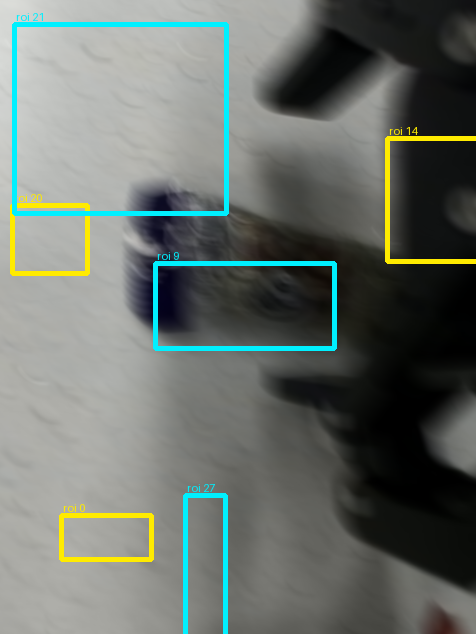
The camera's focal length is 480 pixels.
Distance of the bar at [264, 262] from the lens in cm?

It's about 15.1 cm away.

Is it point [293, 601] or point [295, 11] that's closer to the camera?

Should be point [293, 601].

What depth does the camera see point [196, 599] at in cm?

It's about 14.9 cm away.

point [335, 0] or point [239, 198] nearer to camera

Point [335, 0], it seems.

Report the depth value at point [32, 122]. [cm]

Somewhere near 15.1 cm.

